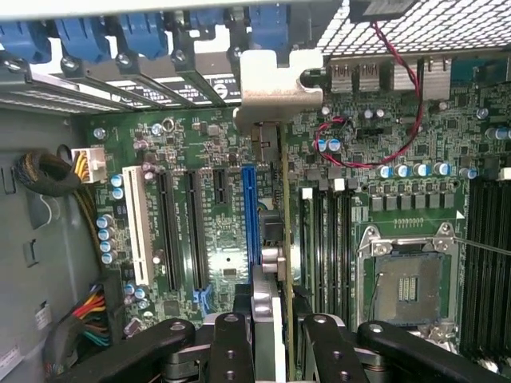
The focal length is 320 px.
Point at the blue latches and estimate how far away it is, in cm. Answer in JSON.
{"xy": [152, 31], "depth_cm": 9.9}
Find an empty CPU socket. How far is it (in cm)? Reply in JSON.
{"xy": [408, 286], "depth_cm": 23.9}
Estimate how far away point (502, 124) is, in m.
0.22
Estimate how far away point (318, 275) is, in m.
0.24
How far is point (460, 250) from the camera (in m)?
0.23
